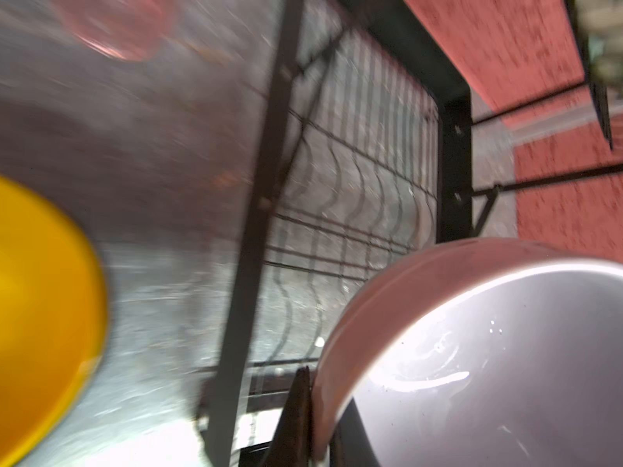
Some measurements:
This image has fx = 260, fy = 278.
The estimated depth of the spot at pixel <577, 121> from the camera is 0.623 m.
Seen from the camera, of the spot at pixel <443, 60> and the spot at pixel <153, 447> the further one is the spot at pixel <443, 60>.
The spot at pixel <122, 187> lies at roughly 0.178 m from the camera.
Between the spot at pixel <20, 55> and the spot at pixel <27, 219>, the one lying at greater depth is the spot at pixel <20, 55>.
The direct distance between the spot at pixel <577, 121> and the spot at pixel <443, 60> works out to 0.574 m.
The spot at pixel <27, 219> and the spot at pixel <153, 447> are 0.153 m apart.
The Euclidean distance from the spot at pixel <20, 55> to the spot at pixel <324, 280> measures 0.255 m.
